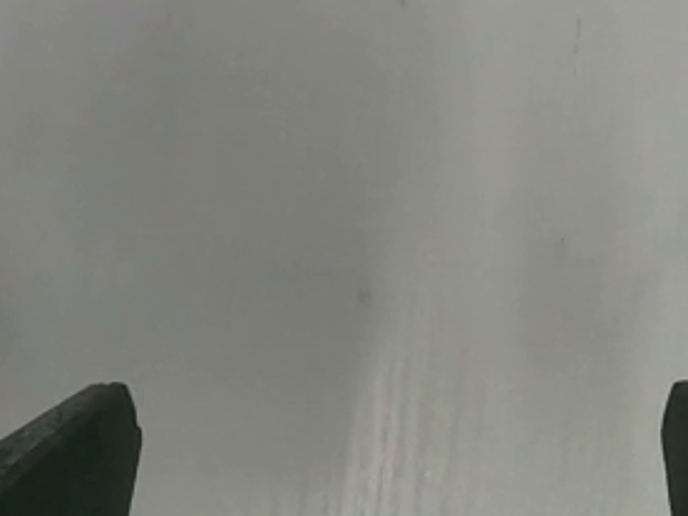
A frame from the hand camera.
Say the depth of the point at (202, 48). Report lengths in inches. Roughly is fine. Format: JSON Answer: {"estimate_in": 8}
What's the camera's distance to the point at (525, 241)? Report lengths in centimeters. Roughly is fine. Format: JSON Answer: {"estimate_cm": 22}
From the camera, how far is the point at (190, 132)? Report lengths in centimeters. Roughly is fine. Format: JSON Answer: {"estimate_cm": 20}
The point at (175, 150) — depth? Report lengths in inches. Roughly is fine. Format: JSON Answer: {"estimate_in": 8}
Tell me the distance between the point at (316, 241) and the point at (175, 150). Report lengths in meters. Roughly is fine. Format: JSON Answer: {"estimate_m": 0.03}
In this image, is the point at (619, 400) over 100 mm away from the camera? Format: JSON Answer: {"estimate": true}
